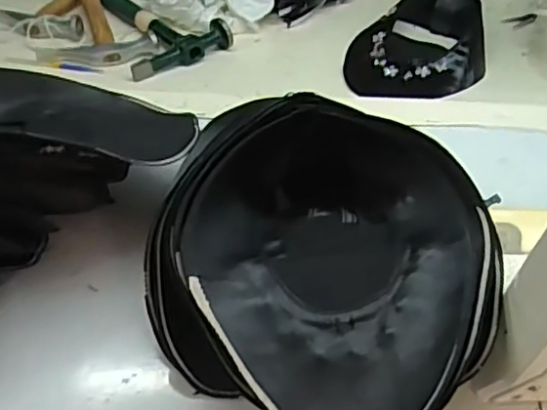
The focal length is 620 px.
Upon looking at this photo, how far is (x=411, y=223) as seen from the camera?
425 mm

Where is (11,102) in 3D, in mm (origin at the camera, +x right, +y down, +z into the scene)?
(-212, -84, 532)

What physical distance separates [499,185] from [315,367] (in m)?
0.28

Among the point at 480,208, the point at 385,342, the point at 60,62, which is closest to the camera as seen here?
the point at 385,342

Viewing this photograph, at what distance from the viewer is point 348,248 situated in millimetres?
416

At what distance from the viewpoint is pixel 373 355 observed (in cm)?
35.4

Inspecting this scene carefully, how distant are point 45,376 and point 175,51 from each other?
0.48m

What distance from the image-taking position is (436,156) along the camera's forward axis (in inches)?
16.77

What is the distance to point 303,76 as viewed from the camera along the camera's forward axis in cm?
78.6

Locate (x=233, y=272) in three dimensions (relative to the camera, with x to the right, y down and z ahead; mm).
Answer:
(-24, 43, 398)

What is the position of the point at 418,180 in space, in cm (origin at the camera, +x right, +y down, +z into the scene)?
(10.5, -1.8, 43.7)

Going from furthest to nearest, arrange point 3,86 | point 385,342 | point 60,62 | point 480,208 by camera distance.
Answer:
point 60,62
point 3,86
point 480,208
point 385,342

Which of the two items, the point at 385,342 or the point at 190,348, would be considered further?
the point at 190,348

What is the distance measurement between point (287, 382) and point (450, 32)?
637 millimetres

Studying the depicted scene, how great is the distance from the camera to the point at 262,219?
0.45m

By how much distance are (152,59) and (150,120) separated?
0.924 ft

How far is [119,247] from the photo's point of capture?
0.49 metres

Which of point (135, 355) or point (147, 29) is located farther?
point (147, 29)

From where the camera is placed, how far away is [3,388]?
16.01 inches

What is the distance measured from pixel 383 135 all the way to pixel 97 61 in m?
0.46

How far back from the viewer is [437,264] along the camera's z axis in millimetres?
384

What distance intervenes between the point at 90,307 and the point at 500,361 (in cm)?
28.0
